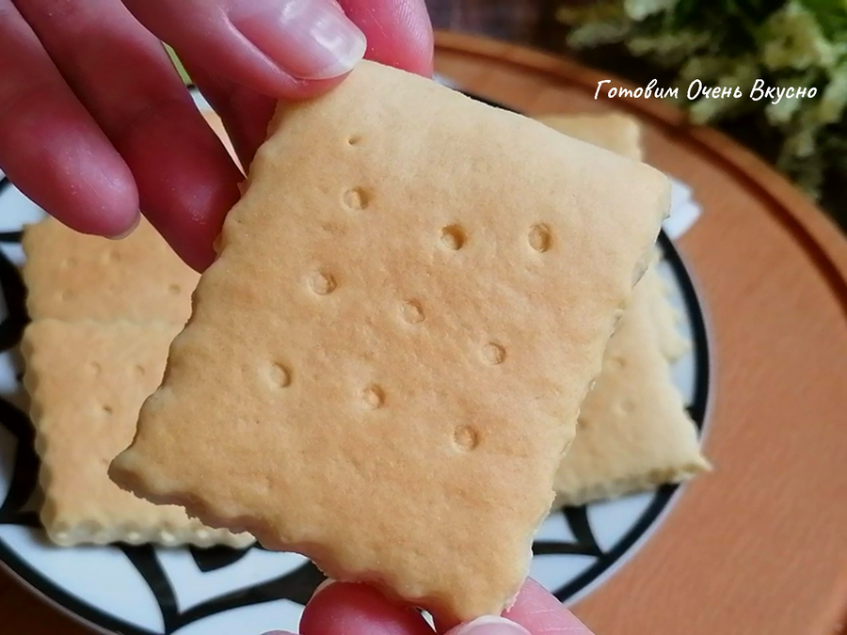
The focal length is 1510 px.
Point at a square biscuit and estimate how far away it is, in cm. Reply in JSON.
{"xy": [400, 338], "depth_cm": 25.2}
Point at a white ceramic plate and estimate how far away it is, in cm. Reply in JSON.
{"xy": [166, 577], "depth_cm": 32.6}
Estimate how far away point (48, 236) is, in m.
0.37
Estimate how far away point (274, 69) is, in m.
0.26
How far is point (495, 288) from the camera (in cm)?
25.3
